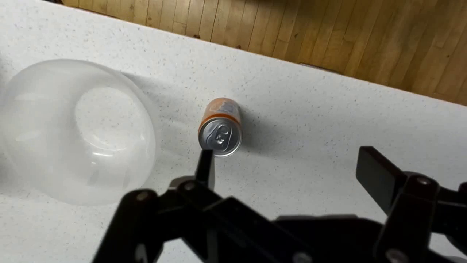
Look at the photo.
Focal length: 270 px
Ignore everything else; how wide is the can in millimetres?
Around 50 mm
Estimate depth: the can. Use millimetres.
Around 321 mm
